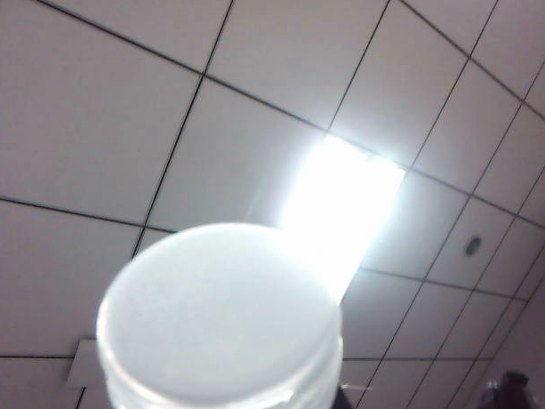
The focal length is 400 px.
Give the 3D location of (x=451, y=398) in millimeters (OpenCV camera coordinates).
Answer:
(1551, 1687, 3500)

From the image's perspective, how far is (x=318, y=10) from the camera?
1493 millimetres

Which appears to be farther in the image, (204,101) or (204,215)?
(204,215)

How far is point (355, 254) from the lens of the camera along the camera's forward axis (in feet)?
7.049

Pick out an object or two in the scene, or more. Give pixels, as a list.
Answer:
- white cap [220, 318]

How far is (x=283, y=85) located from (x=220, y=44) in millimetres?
287

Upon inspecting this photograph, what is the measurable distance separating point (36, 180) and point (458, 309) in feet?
9.146

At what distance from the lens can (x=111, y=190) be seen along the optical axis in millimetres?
1404

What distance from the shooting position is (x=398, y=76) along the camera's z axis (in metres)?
1.792

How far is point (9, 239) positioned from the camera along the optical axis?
4.355 ft

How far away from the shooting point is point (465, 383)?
3.490 meters

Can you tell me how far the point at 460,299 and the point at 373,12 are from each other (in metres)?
2.146

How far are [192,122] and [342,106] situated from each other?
65.6 cm

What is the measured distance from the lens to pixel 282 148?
1.666 m

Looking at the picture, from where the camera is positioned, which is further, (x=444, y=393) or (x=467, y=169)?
(x=444, y=393)

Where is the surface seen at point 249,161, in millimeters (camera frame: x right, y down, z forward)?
(-93, -173, 1619)

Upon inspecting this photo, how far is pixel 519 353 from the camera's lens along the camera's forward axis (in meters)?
3.351

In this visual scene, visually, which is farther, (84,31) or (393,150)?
(393,150)
